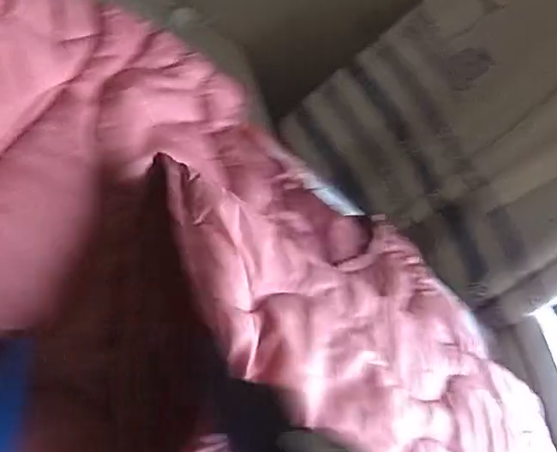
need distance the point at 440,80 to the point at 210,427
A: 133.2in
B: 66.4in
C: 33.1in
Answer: C: 33.1in
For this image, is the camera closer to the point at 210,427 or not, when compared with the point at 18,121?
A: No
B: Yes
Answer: B: Yes
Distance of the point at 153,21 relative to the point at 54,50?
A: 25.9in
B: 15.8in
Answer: A: 25.9in
